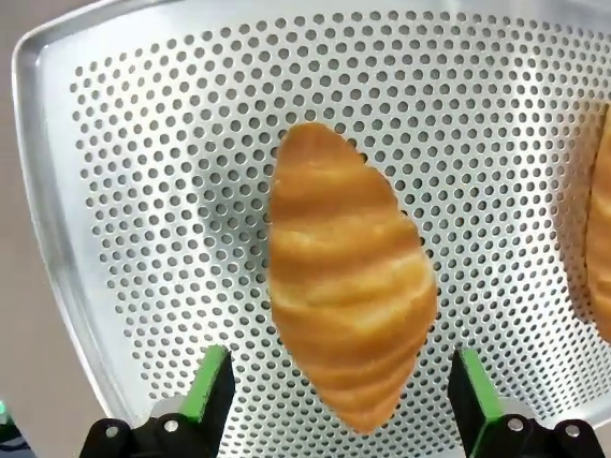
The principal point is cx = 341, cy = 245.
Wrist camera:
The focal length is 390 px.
Tell me the coordinates of the bread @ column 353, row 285 in the camera's frame of reference, where the axes are x right, y down, z forward, in millimeters. (4, 14, 137)
